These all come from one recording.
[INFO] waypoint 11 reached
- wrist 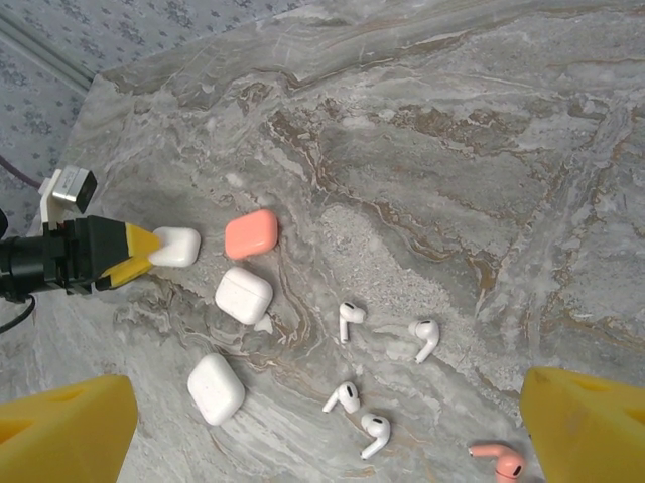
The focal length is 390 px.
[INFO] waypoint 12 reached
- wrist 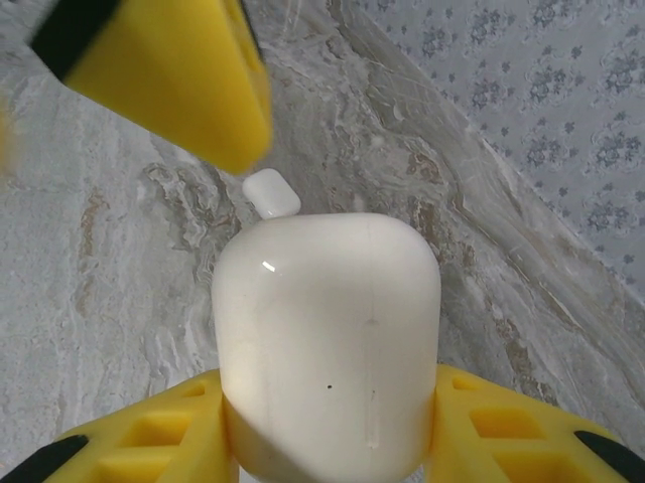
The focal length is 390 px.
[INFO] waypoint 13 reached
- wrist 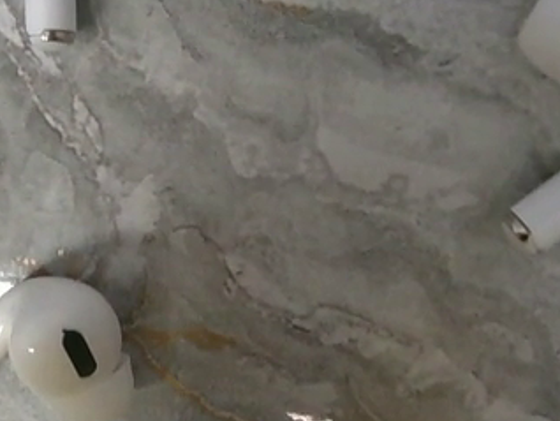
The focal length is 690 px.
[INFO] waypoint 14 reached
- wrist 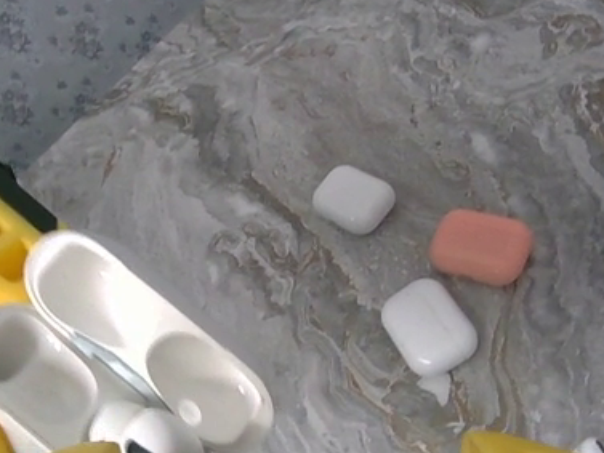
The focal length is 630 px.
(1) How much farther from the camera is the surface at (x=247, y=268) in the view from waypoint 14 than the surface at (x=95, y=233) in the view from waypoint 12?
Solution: 13.7 cm
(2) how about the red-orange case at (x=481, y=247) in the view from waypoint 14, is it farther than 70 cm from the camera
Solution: no
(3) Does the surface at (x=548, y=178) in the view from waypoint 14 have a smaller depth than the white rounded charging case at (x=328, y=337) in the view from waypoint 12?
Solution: no
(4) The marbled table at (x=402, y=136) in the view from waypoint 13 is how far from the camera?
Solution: 8.7 cm
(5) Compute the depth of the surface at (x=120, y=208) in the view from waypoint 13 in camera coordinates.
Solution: 9.4 cm
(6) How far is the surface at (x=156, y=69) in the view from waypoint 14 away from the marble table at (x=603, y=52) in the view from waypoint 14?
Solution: 45.5 cm
